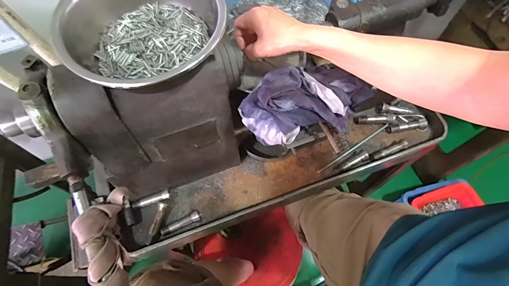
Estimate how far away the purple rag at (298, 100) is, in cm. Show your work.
Opposite edges: (240, 115), (372, 88)
Actual size across the view ~ 18.9 cm
Size in the image = sqrt((372 - 240)**2 + (115 - 88)**2) = 135 px
Focal length ~ 290 px
Depth = focal length * actual size / size in the image = 290 * 18.9 / 135 = 40.6 cm
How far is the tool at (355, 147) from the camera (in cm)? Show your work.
Opposite edges: (318, 173), (387, 123)
Actual size across the view ~ 17.7 cm
Size in the image = sqrt((387 - 318)**2 + (173 - 123)**2) = 85 px
Depth = focal length * actual size / size in the image = 290 * 17.7 / 85 = 60.4 cm
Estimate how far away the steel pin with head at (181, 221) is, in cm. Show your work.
Opposite edges: (160, 231), (201, 214)
Actual size across the view ~ 8.2 cm
Size in the image = sqrt((201 - 160)**2 + (231 - 214)**2) = 44 px
Depth = focal length * actual size / size in the image = 290 * 8.2 / 44 = 54.0 cm
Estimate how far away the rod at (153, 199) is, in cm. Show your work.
Opposite edges: (132, 207), (169, 192)
Actual size across the view ~ 7.7 cm
Size in the image = sqrt((169 - 132)**2 + (207 - 192)**2) = 40 px
Depth = focal length * actual size / size in the image = 290 * 7.7 / 40 = 55.8 cm
